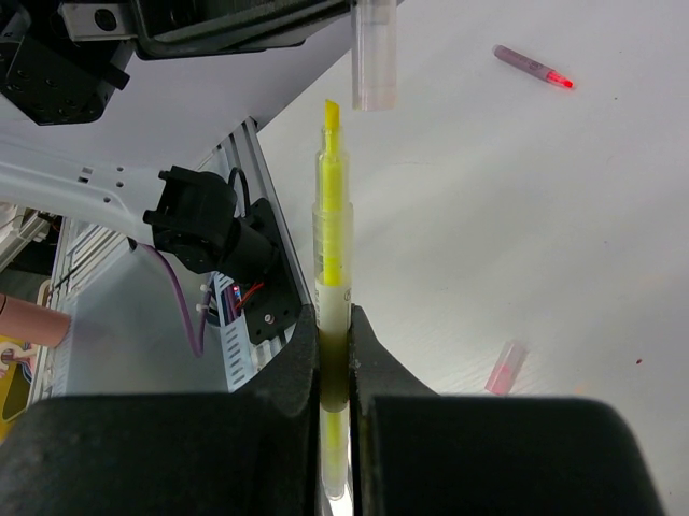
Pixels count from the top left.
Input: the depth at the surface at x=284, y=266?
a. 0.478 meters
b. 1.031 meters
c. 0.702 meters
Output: a.
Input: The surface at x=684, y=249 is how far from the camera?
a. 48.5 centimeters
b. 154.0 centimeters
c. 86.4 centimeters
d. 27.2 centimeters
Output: d.
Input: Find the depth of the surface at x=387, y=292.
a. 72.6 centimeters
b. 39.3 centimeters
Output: b.
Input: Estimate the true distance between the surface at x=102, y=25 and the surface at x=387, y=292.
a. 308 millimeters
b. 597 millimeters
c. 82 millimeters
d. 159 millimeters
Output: a.
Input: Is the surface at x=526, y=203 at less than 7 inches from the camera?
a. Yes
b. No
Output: b.
